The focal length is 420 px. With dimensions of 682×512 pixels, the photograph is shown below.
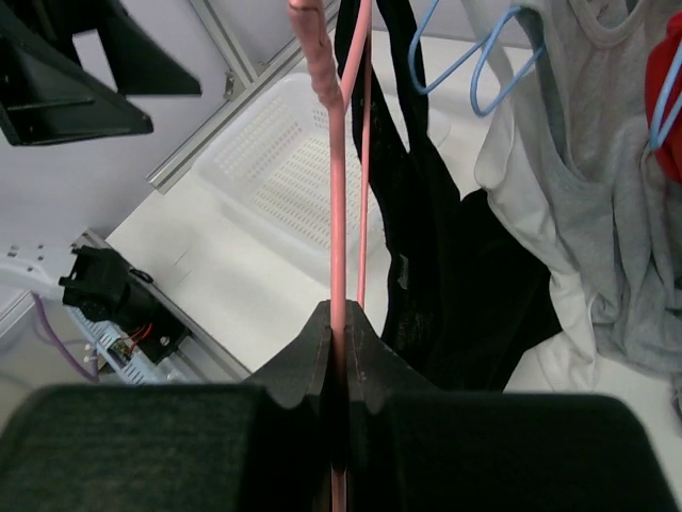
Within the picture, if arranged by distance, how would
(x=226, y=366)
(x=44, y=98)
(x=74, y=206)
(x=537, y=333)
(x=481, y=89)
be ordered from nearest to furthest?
1. (x=44, y=98)
2. (x=537, y=333)
3. (x=226, y=366)
4. (x=481, y=89)
5. (x=74, y=206)

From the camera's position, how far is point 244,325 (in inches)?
23.57

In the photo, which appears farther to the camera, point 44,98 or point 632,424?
point 44,98

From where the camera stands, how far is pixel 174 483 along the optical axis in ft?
0.095

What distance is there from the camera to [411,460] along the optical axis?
3.1cm

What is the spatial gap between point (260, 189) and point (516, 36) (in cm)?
53.4

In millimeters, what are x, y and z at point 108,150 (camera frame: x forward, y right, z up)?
(799, -454, 214)

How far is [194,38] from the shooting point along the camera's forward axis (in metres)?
0.814

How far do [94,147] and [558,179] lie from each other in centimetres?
79.1

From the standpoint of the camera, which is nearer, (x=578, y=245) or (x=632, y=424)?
(x=632, y=424)

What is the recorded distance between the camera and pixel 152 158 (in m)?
0.869

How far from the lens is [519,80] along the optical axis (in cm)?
31.2

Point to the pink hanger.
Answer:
(337, 192)

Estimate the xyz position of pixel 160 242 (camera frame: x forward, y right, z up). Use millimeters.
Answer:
(758, -333, 34)

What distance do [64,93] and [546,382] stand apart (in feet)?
1.607

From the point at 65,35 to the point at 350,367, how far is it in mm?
356

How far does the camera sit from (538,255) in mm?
424

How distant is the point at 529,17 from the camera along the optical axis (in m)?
0.257
